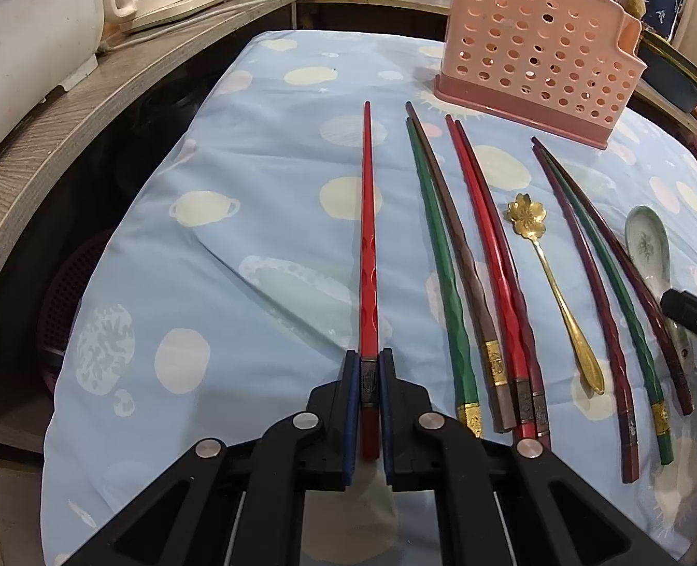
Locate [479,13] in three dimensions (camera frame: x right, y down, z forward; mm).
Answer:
(95, -204, 161)

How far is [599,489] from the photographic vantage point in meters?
0.09

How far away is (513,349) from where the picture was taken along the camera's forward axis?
0.12 metres

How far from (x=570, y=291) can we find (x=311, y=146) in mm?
182

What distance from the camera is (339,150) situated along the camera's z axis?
0.635 ft

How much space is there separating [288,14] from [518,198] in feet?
1.79

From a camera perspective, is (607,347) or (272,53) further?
(272,53)

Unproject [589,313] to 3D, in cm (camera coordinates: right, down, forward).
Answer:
(12.9, 1.7, 13.4)

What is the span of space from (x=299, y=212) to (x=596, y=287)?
17.2 centimetres

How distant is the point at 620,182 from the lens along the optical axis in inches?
7.52

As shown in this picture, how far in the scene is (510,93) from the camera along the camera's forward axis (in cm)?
20.9

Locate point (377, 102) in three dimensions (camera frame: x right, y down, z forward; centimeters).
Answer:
(2.1, -14.6, 22.9)

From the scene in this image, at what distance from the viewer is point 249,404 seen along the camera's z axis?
0.12m

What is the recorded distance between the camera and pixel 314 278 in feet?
0.48

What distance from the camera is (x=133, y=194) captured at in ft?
1.36

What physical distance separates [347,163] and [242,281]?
9.8 centimetres

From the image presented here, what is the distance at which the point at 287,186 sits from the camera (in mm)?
177

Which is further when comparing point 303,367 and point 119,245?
point 119,245

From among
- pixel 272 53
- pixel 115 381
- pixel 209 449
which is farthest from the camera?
pixel 272 53

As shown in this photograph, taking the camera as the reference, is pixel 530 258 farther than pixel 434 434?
Yes

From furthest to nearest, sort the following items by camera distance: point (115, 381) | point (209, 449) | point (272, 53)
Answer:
point (272, 53) > point (115, 381) > point (209, 449)

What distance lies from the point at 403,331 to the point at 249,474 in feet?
0.29

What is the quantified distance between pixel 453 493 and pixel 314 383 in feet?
0.26
